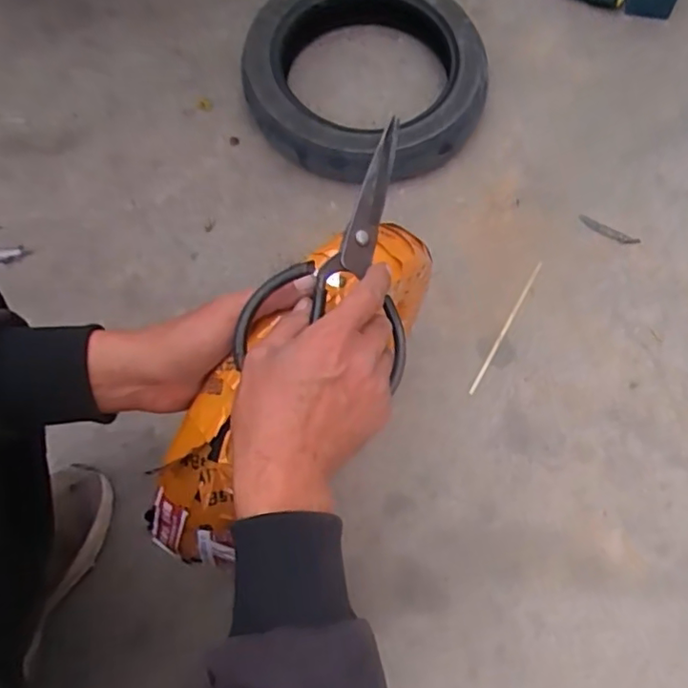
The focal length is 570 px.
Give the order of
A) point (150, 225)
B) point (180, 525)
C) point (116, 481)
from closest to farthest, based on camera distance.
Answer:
point (180, 525) < point (116, 481) < point (150, 225)

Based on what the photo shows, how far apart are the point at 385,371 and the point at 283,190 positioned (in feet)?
1.715

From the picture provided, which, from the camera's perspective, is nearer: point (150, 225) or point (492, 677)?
point (492, 677)

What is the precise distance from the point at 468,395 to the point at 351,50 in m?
0.588

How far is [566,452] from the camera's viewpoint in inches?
27.21

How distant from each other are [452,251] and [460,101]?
22.1 centimetres

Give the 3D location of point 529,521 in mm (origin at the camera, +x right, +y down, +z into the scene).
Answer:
(233, 221, 677)

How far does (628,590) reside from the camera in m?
0.641

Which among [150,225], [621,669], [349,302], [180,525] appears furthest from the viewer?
[150,225]

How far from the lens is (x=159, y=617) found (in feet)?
2.325

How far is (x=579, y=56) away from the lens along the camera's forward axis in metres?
0.884

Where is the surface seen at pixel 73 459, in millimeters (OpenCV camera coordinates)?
(-316, 139, 760)

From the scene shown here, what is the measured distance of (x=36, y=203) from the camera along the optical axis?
859 millimetres

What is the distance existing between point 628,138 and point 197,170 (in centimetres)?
65.4

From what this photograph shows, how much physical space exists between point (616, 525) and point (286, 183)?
64.2 cm

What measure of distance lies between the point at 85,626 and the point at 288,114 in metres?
0.676

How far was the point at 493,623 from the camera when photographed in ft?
2.137

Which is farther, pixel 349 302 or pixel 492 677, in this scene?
pixel 492 677

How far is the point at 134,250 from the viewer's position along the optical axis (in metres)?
0.831

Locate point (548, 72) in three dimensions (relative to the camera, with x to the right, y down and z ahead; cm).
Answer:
(33.3, -44.1, 87.1)

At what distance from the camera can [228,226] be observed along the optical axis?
83.2 centimetres

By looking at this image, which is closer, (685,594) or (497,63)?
(685,594)

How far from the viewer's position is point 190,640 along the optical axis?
2.301ft
